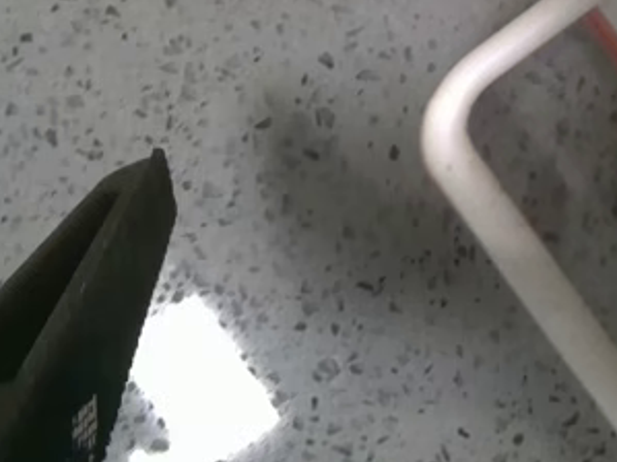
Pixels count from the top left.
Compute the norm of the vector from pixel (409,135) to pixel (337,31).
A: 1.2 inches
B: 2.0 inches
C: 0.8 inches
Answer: A
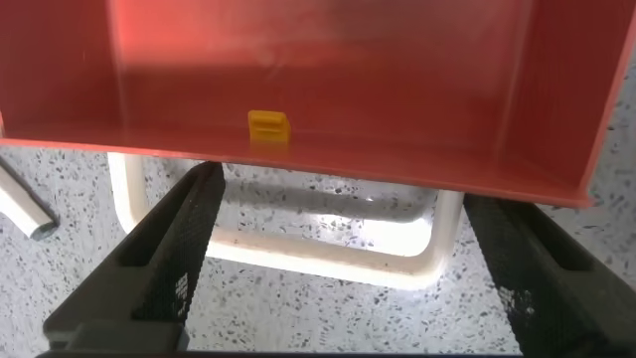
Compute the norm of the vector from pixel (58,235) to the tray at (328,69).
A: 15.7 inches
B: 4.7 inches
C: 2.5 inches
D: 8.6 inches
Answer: D
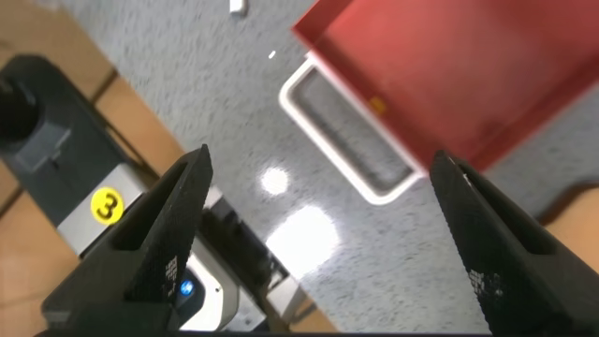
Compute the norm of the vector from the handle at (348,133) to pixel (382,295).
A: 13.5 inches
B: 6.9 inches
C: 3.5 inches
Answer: B
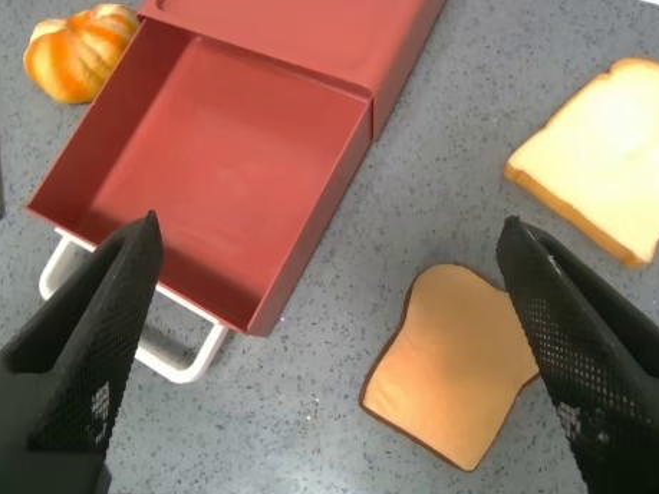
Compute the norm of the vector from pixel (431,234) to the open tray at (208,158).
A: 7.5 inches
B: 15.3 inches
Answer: A
